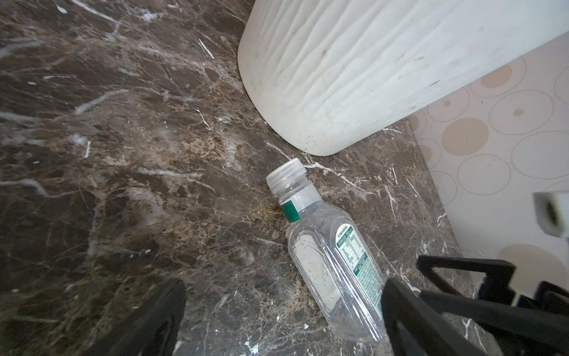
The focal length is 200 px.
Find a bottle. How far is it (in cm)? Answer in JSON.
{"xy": [342, 276], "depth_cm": 16.4}
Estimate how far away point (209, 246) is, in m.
0.17
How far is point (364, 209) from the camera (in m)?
0.32
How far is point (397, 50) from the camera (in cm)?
15.0
